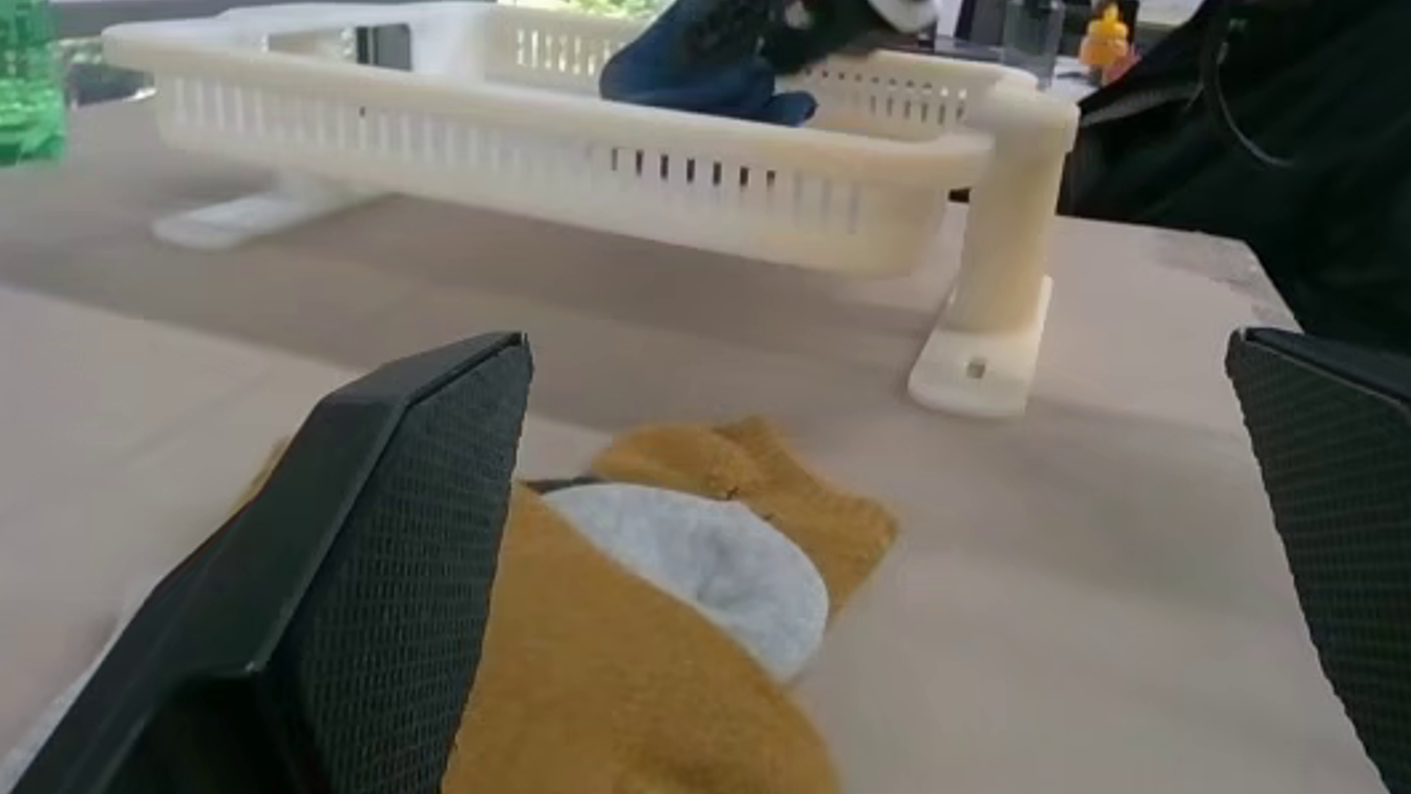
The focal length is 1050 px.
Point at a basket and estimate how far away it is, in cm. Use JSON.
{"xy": [496, 118], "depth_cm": 34.4}
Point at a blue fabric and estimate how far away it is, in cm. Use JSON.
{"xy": [656, 75], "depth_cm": 43.9}
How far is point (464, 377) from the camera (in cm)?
8.7
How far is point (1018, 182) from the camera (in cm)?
38.4
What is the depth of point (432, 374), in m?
0.085
